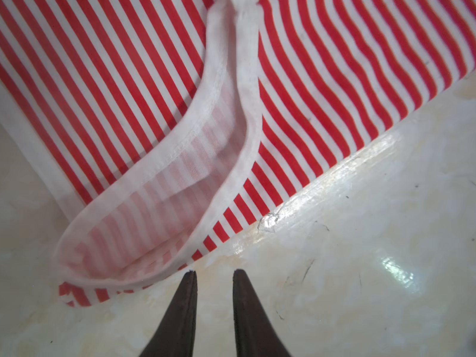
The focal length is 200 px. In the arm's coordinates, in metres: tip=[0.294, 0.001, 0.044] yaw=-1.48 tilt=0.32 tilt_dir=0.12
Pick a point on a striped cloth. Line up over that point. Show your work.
Striped cloth: pixel (323, 70)
Where the gripper would land: (210, 250)
Error right in the picture ≈ 0.064 m
Error up in the picture ≈ 0.102 m
Picture right, in the arm's axes = (cos(yaw), sin(yaw)) = (cos(-1.48), sin(-1.48)) = (0.091, -0.996)
Picture up, in the arm's axes = (-sin(yaw), cos(yaw)) = (0.996, 0.091)
Move = error right * picture right + error up * picture up = 0.064 * (0.091, -0.996) + 0.102 * (0.996, 0.091) = (0.107, -0.054) m
New position = tip + move = (0.294, 0.001) + (0.107, -0.054) = (0.401, -0.053) m
Distance to move = sqrt(0.107^2 + (-0.054)^2) = 0.120 m
Lined up to begin with (within 0.02 m)? 0.120 >= 0.02, so no
